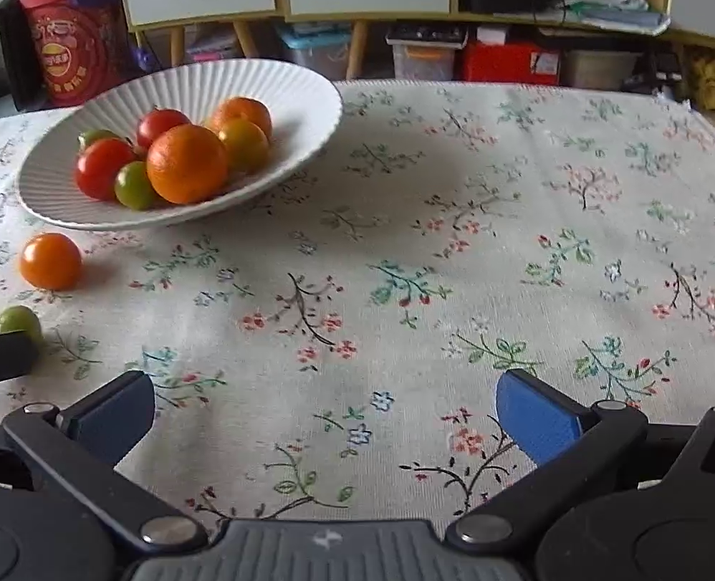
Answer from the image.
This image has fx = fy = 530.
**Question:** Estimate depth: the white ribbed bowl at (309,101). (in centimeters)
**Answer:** 33.3

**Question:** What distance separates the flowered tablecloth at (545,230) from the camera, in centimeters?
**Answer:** 28.6

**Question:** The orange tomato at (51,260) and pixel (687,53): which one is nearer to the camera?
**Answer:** orange tomato at (51,260)

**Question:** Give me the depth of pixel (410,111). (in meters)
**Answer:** 0.398

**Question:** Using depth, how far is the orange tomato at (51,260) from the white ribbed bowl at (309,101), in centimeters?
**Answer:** 19.0

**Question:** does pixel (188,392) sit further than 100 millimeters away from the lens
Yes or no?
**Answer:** Yes.

